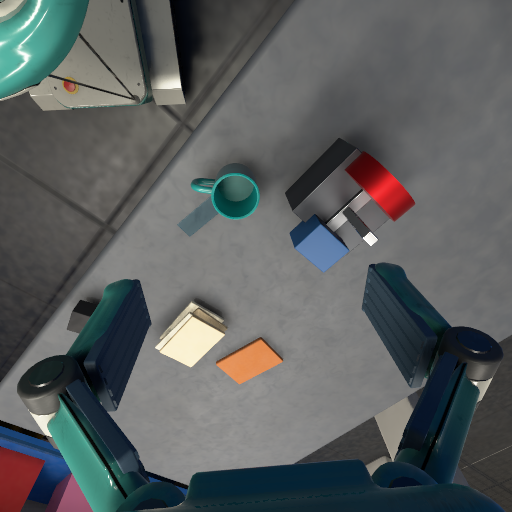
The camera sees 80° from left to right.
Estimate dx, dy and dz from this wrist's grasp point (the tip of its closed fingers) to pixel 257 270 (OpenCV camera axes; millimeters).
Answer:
(3, 14, 504)

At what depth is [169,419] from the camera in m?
0.88

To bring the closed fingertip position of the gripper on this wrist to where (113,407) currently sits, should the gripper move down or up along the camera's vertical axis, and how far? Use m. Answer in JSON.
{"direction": "down", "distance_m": 0.033}

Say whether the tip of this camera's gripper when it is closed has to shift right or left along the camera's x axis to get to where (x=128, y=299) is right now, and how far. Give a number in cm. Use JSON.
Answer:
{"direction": "left", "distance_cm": 4.8}

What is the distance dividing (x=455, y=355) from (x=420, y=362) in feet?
0.04

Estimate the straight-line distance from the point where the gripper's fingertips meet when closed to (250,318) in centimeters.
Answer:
58.3

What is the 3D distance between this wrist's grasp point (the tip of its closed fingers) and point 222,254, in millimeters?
485

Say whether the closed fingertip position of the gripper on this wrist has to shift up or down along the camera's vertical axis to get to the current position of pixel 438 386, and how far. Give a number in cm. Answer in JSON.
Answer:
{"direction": "down", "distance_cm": 1.7}

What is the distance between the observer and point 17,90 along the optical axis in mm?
440

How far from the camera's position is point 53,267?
1.52m

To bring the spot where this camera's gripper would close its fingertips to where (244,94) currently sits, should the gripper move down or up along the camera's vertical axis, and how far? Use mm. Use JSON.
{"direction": "up", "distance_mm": 267}

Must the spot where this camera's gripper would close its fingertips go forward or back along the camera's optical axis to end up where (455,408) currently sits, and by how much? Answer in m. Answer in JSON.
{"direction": "back", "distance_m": 0.057}

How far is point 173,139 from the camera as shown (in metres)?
1.25

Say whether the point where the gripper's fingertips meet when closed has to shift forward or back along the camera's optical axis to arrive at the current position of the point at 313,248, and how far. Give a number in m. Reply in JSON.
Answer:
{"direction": "forward", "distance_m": 0.334}

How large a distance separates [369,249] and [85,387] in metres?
0.61

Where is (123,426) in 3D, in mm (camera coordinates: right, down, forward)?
(-383, 493, 883)

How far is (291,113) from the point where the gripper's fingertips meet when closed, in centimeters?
43.7

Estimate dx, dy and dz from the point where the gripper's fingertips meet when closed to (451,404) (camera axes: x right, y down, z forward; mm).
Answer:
(47, 19, -61)

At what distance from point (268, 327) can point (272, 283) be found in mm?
127

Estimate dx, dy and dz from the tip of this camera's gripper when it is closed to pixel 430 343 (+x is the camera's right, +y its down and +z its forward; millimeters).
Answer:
(53, 10, -42)
